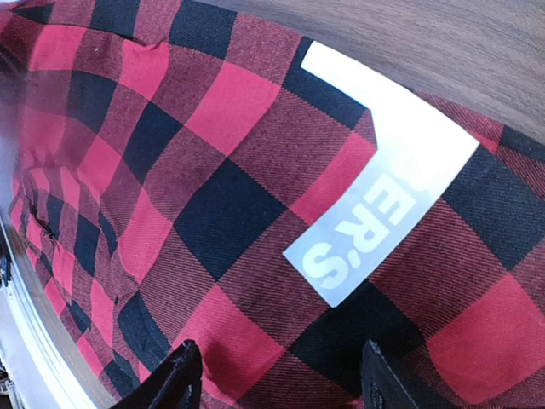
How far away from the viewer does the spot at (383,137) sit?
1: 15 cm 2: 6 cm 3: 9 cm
3
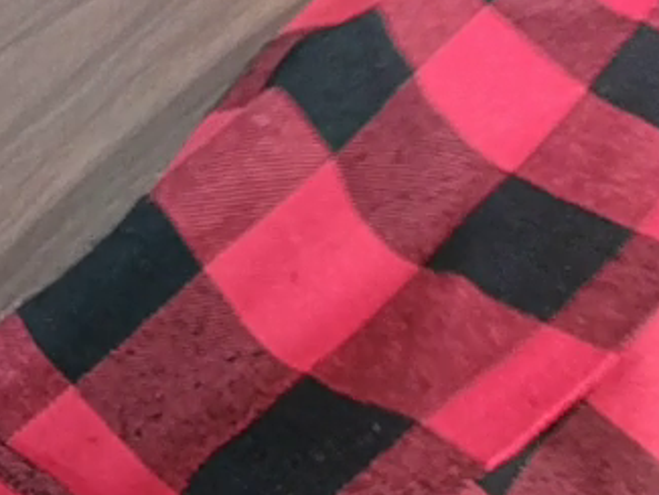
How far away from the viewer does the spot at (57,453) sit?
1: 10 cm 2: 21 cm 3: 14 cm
3
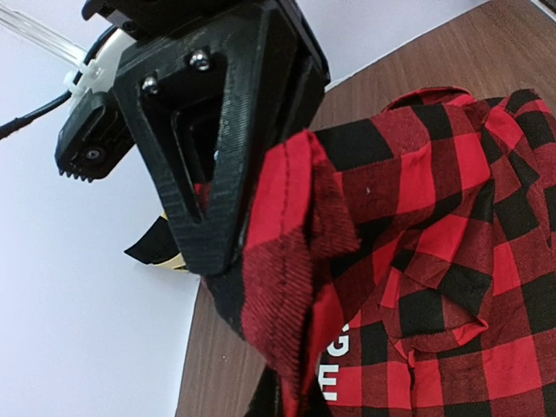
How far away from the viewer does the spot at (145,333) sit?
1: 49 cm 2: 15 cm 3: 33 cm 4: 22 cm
1
